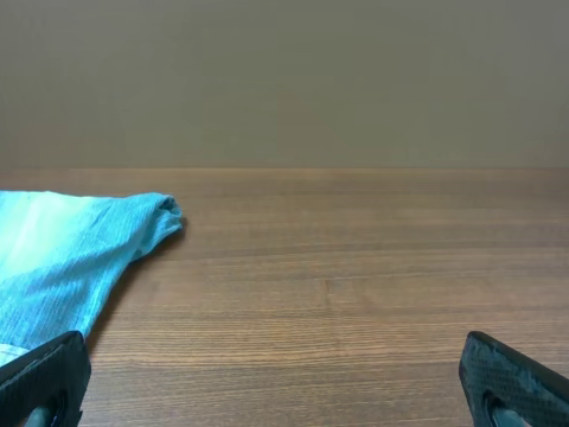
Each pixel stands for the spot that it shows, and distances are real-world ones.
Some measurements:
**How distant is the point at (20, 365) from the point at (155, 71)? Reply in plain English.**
In the real scene, the point at (155, 71) and the point at (20, 365) are separated by 52.1 cm, point to point.

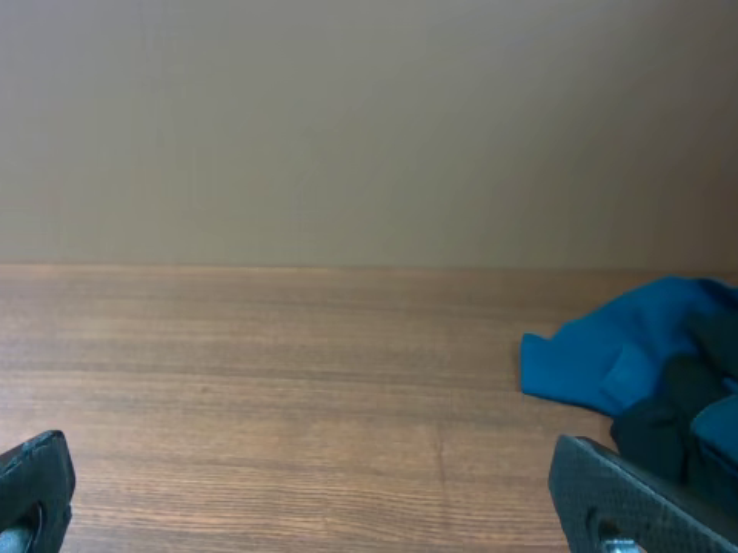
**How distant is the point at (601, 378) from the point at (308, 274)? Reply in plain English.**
In the real scene, the point at (308, 274) and the point at (601, 378) are separated by 33.2 cm, point to point.

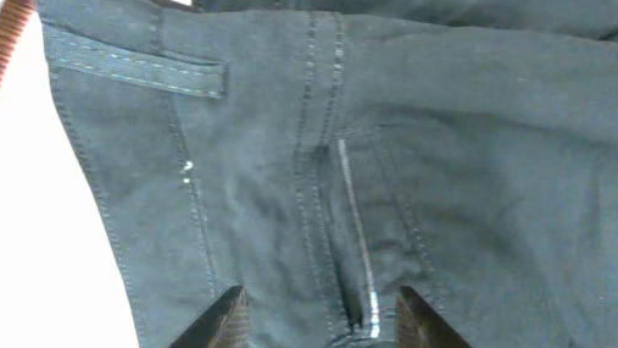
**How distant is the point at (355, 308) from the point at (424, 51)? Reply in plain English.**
In the real scene, the point at (424, 51) and the point at (355, 308) are separated by 13.0 cm, point to point.

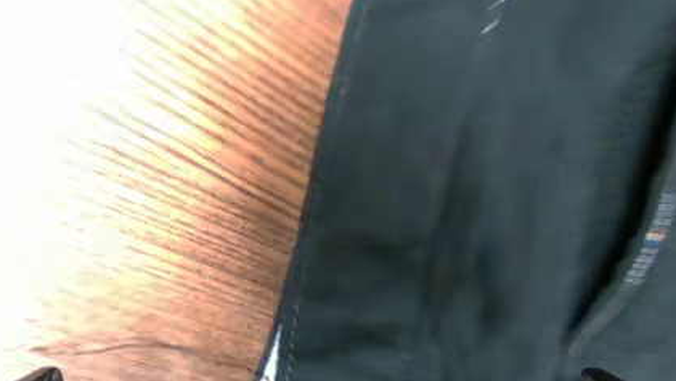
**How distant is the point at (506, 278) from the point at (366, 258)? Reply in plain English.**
In the real scene, the point at (366, 258) and the point at (506, 278) are separated by 4.7 cm, point to point.

